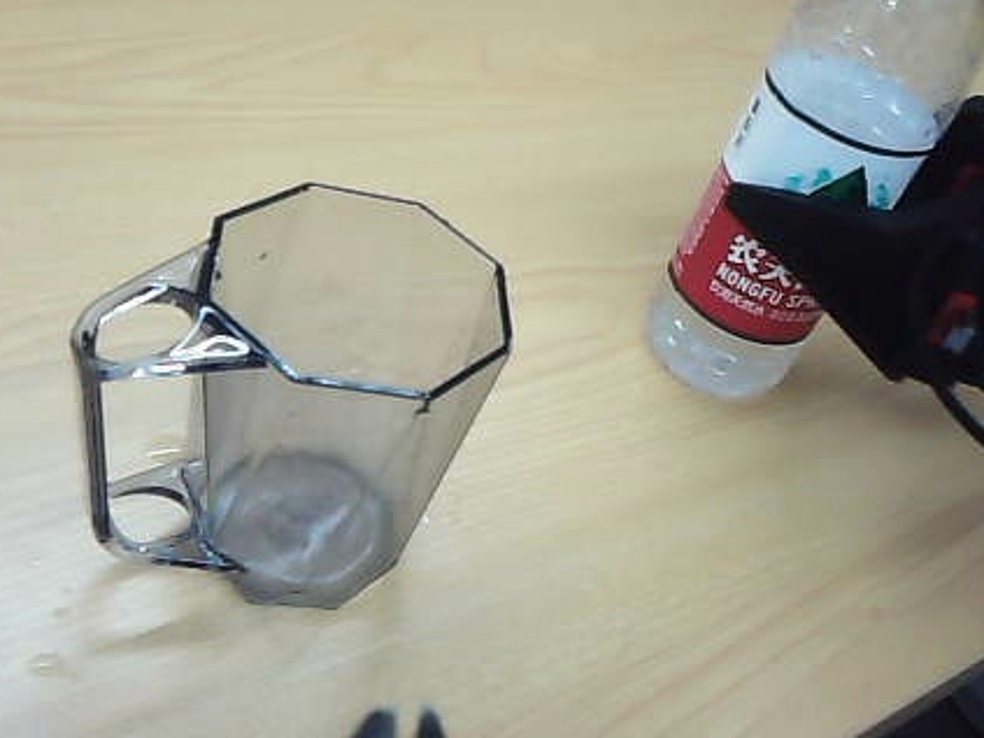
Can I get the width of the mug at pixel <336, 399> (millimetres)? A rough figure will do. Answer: 98
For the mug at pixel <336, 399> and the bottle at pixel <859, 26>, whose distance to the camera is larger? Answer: bottle
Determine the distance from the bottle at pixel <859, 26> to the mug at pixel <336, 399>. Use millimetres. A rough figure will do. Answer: 218
